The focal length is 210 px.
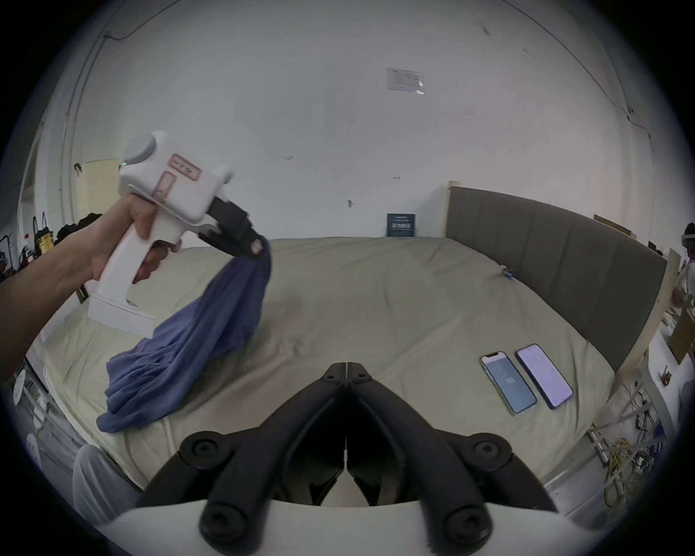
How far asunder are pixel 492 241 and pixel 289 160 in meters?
1.098

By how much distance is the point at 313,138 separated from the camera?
3.143ft

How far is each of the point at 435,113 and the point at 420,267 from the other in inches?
39.31

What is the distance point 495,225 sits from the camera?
678 millimetres

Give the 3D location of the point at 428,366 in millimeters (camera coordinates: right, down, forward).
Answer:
(150, 164, 341)

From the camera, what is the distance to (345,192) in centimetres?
110.7

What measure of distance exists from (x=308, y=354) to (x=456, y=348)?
0.985 ft

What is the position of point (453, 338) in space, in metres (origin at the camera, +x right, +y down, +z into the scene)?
(0.229, 0.130, 0.395)

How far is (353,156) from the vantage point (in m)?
1.019

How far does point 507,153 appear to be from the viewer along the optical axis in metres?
0.980

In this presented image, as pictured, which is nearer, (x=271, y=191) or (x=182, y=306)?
(x=182, y=306)

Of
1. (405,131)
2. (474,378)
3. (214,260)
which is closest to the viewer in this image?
(474,378)

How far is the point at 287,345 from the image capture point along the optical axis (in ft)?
1.296

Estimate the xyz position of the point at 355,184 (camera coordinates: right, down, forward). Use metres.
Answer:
(0.043, -0.534, 1.088)

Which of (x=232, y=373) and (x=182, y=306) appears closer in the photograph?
(x=232, y=373)

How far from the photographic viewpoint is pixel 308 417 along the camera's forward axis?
2.51 inches

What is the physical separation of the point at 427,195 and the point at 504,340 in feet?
3.313

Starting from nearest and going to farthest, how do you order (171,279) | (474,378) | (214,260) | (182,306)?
1. (474,378)
2. (182,306)
3. (171,279)
4. (214,260)

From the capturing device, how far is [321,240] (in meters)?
1.055

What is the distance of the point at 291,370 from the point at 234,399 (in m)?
0.118

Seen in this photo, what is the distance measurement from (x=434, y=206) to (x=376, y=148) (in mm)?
498

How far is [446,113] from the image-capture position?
88.7 cm

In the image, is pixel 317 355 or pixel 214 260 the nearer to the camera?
pixel 317 355
